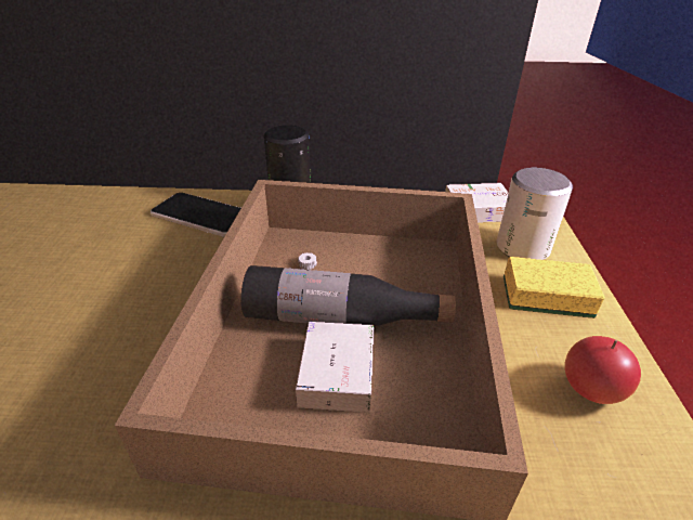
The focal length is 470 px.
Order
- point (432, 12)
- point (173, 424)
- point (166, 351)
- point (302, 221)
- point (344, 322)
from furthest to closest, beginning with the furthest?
point (432, 12)
point (302, 221)
point (344, 322)
point (166, 351)
point (173, 424)

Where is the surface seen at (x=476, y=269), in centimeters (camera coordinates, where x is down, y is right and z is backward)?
(1.0, 14.1, -50.4)

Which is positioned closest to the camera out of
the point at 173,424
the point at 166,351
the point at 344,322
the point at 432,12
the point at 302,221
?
the point at 173,424

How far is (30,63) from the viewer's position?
101.5cm

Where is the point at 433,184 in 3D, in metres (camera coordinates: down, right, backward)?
(-0.186, 0.215, -1.152)

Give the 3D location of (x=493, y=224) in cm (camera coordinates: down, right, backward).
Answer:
(-5.4, 22.5, -71.6)

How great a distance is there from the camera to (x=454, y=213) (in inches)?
25.48

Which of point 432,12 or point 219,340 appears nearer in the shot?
point 219,340

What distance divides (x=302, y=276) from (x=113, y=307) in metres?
0.240

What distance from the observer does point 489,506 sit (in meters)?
0.353

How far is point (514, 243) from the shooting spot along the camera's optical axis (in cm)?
62.8

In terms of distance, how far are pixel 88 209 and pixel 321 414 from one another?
53.6cm

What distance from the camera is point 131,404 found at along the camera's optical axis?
362mm

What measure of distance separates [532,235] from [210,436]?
46.4 cm

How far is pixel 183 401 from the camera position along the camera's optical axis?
439 millimetres

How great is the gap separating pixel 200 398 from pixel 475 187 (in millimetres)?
525

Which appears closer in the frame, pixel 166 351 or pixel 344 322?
pixel 166 351

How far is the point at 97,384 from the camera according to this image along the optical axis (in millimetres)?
468

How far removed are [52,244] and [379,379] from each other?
509mm

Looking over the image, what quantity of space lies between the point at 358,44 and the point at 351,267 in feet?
1.874

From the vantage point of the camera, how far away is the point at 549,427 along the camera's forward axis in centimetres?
43.5

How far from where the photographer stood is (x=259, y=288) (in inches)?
19.83
